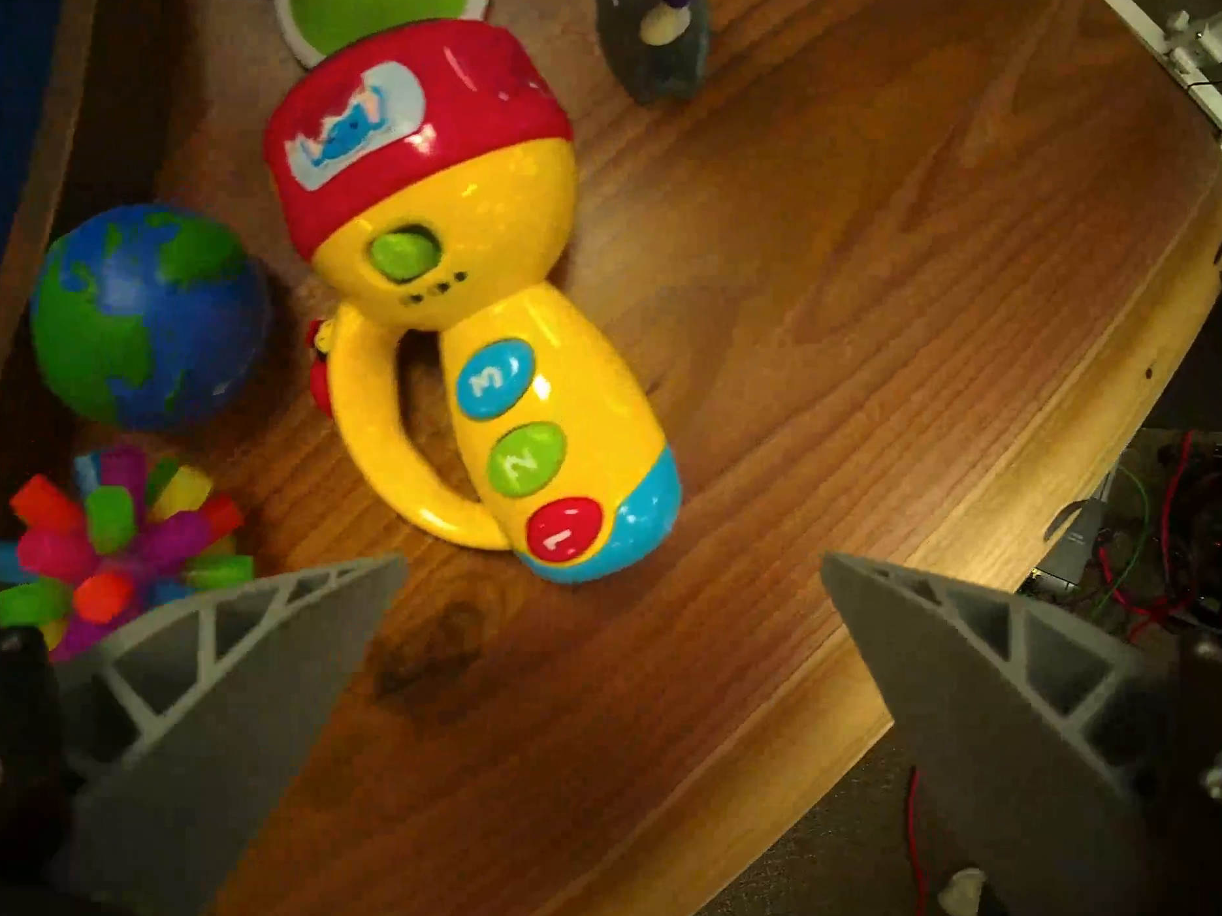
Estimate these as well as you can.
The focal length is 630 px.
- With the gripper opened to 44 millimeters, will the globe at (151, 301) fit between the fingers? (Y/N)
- N
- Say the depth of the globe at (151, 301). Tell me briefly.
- From the lens, the globe at (151, 301) is about 142 millimeters away.
